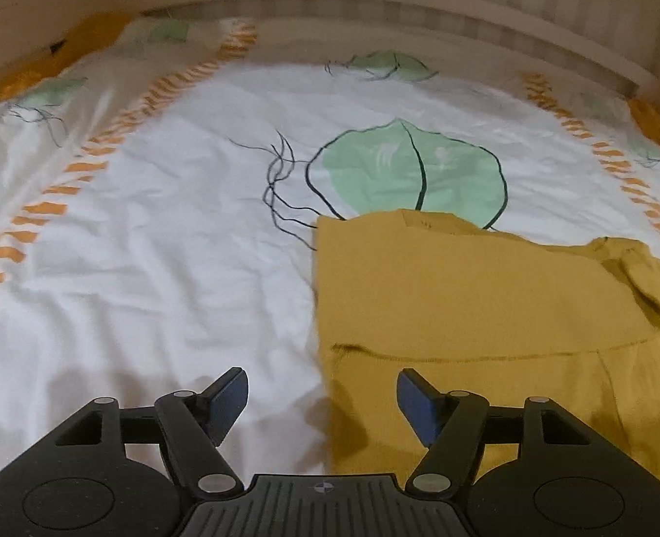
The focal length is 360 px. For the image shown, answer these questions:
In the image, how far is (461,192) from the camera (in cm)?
35.5

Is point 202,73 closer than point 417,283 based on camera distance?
No

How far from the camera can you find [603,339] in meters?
0.214

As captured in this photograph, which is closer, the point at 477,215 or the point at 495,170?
the point at 477,215

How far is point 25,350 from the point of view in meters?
0.182

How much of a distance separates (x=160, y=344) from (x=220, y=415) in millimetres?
114

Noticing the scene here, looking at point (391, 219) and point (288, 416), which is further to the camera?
point (391, 219)

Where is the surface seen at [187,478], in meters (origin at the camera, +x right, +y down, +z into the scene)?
(-0.028, 0.040, 0.058)

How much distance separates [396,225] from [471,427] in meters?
0.239

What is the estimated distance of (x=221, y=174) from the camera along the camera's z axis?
13.87 inches

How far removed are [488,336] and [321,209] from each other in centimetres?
18.2

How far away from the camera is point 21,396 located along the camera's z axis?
0.518 feet

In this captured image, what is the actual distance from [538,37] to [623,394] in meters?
1.070

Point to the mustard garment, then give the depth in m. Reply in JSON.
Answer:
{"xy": [474, 299], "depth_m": 0.242}

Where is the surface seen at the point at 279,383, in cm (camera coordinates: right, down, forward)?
(-2.8, 6.3, 19.2)

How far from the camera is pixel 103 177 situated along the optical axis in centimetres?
35.0

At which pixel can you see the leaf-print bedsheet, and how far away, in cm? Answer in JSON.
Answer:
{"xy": [156, 270], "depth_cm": 24.8}

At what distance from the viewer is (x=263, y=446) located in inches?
6.49

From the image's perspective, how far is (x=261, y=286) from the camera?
24.6 centimetres
